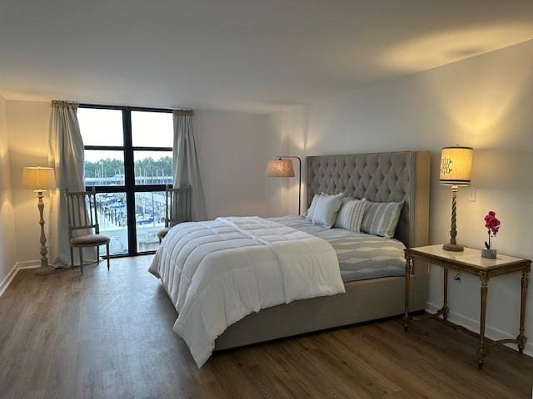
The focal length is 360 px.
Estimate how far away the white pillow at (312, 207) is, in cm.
473.0
